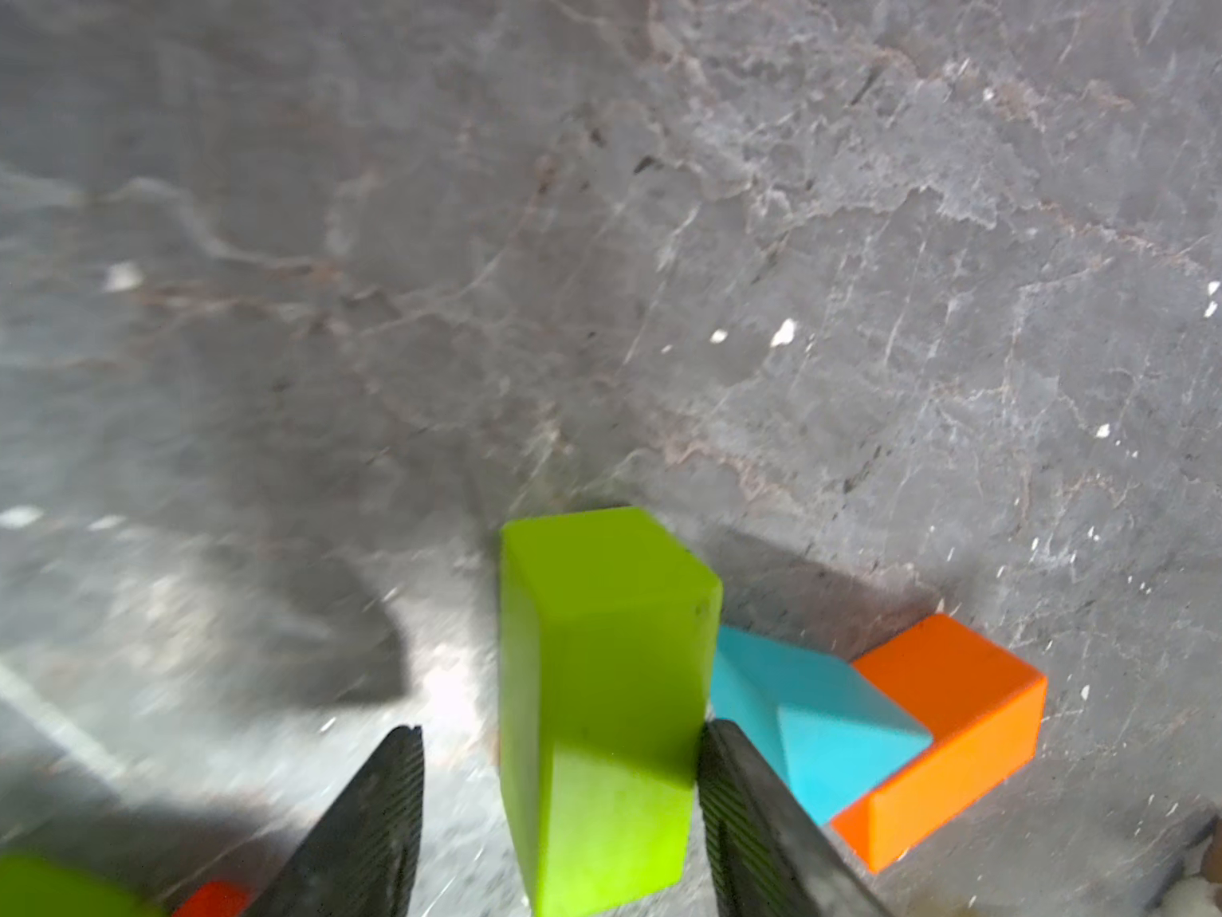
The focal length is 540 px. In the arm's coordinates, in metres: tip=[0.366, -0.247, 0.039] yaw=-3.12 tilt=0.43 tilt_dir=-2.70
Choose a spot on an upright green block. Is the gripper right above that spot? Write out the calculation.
Upright green block: pixel (604, 706)
Spot straight below the gripper: (562, 766)
Offset right in the picture ≈ 0.003 m
Offset up in the picture ≈ 0.019 m
Picture right, in the arm's axes = (cos(yaw), sin(yaw)) = (cos(-3.12), sin(-3.12)) = (-1.000, -0.022)
Picture up, in the arm's axes = (-sin(yaw), cos(yaw)) = (0.022, -1.000)
Move = offset right × picture right + offset up × picture up = 0.003 × (-1.000, -0.022) + 0.019 × (0.022, -1.000) = (-0.003, -0.019) m
New position = tip + move = (0.366, -0.247) + (-0.003, -0.019) = (0.363, -0.266) m
Length of the move = √((-0.003)² + (-0.019)²) = 0.019 m
Lined up (within 0.02 m)? 0.019 < 0.02, so yes
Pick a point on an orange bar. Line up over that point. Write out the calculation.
Orange bar: pixel (957, 729)
Spot straight below the gripper: (562, 766)
Offset right in the picture ≈ 0.098 m
Offset up in the picture ≈ -0.018 m (measured parallel to the ground, though from here the point appears above the landing spot)
Picture right, in the arm's axes = (cos(yaw), sin(yaw)) = (cos(-3.12), sin(-3.12)) = (-1.000, -0.022)
Picture up, in the arm's axes = (-sin(yaw), cos(yaw)) = (0.022, -1.000)
Move = offset right × picture right + offset up × picture up = 0.098 × (-1.000, -0.022) + (-0.018) × (0.022, -1.000) = (-0.098, 0.016) m
New position = tip + move = (0.366, -0.247) + (-0.098, 0.016) = (0.268, -0.231) m
Length of the move = √((-0.098)² + 0.016²) = 0.099 m
Lined up already (within 0.02 m)? 0.099 ≥ 0.02, so no
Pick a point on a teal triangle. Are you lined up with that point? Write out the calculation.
Teal triangle: pixel (812, 729)
Spot straight below the gripper: (562, 766)
Offset right in the picture ≈ 0.048 m
Offset up in the picture ≈ 0.000 m
Picture right, in the arm's axes = (cos(yaw), sin(yaw)) = (cos(-3.12), sin(-3.12)) = (-1.000, -0.022)
Picture up, in the arm's axes = (-sin(yaw), cos(yaw)) = (0.022, -1.000)
Move = offset right × picture right + offset up × picture up = 0.048 × (-1.000, -0.022) + 0.000 × (0.022, -1.000) = (-0.048, -0.001) m
New position = tip + move = (0.366, -0.247) + (-0.048, -0.001) = (0.318, -0.248) m
Length of the move = √((-0.048)² + (-0.001)²) = 0.048 m
Lined up (within 0.02 m)? 0.048 ≥ 0.02, so no
